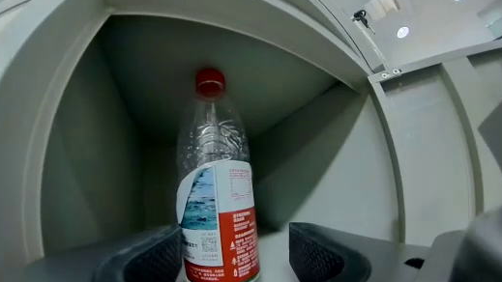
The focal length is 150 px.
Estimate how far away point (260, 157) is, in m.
0.355
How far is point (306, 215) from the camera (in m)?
0.231
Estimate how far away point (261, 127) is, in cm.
31.3
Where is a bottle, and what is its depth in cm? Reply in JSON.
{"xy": [215, 210], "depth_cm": 9.1}
